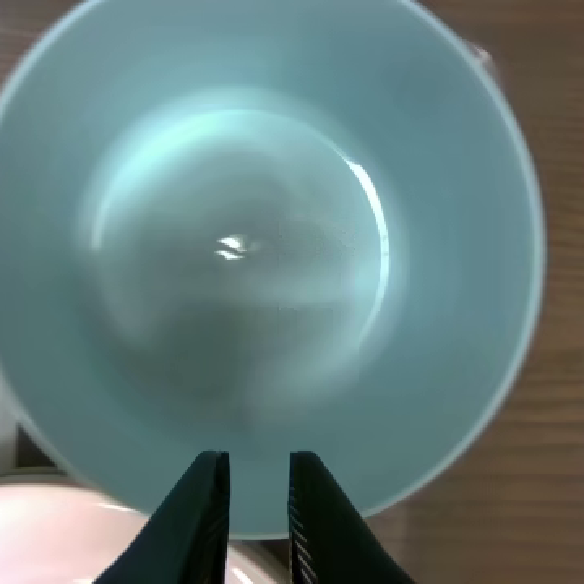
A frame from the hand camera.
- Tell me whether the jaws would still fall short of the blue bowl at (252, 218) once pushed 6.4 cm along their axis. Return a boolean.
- true
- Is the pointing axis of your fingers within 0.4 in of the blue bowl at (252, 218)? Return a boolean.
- false
